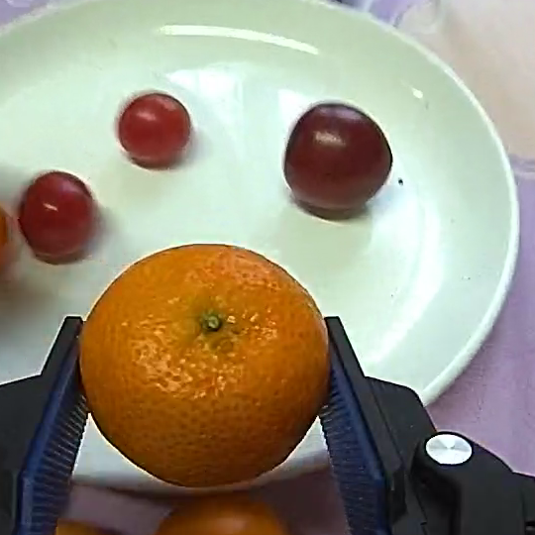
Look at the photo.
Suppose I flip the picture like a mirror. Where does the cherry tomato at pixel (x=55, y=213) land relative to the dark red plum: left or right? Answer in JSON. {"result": "right"}
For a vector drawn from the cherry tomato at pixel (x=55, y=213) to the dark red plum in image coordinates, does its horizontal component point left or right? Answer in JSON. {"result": "right"}
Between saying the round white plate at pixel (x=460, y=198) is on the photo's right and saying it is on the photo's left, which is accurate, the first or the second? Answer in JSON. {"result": "the first"}
